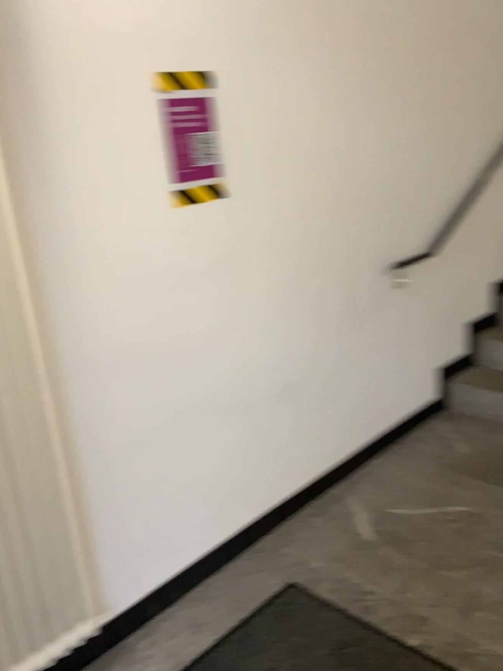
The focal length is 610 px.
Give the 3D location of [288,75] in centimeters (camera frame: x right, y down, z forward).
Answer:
(13, -88, 206)

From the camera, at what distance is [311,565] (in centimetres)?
214

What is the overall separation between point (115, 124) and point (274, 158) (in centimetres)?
63

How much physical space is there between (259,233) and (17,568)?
1.25 m

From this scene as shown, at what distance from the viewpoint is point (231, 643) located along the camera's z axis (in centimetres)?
181

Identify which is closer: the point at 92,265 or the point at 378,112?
the point at 92,265

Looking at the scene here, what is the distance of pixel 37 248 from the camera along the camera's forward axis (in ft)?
4.99

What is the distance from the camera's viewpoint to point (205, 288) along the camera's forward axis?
194cm

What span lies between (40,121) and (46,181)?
0.47 feet

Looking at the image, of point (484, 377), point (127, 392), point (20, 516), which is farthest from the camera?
point (484, 377)

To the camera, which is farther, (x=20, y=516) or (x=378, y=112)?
(x=378, y=112)

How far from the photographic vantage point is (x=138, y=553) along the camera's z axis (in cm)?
190

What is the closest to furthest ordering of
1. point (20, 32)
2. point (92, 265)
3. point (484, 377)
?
point (20, 32) → point (92, 265) → point (484, 377)

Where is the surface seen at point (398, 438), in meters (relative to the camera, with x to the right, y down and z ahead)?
(0.71, 0.50, 2.95)

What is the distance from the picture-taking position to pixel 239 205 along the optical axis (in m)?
2.00

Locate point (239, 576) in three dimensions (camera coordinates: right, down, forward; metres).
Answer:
(-0.04, 0.83, 2.10)

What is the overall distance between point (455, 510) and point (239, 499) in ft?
2.82

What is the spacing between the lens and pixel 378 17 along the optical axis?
2.35 metres

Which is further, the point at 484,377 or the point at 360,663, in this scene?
the point at 484,377

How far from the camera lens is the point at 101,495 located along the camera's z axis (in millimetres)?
1772

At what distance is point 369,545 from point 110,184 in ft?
5.04

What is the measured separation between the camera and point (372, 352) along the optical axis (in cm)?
267

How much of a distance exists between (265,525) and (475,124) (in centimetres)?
219
